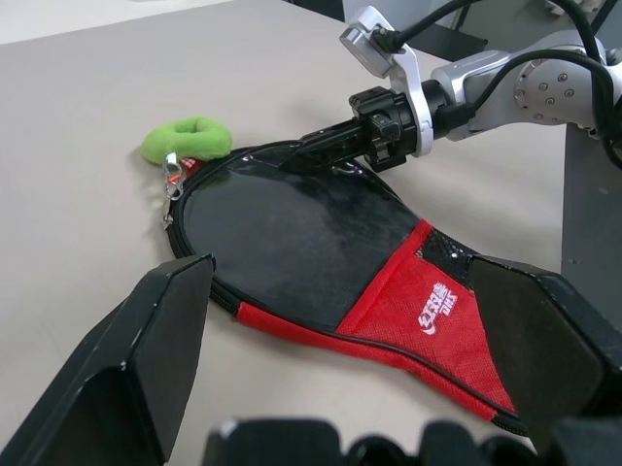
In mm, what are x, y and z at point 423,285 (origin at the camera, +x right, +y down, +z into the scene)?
(72, 32, 244)

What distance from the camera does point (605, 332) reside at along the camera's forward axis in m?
0.06

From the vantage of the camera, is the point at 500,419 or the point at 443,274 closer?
the point at 500,419

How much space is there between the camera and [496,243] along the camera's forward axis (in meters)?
0.32

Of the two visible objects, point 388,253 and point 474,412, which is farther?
point 388,253

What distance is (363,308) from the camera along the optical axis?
230 mm

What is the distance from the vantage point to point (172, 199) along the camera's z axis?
272 mm

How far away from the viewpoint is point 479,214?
1.125 ft

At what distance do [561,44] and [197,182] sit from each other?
10.52 inches

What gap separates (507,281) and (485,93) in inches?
9.42

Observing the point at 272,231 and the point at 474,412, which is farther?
the point at 272,231

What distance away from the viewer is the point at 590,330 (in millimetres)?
63

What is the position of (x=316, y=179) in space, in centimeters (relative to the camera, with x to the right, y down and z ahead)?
(0.4, -4.6, 31.5)

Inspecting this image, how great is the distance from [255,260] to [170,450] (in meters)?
0.18

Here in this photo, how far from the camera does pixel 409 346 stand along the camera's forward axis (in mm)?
213

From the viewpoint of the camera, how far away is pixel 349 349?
0.683 feet

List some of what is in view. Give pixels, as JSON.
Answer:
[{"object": "green fuzzy ring", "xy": [187, 139]}]

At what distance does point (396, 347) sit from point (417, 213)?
149mm
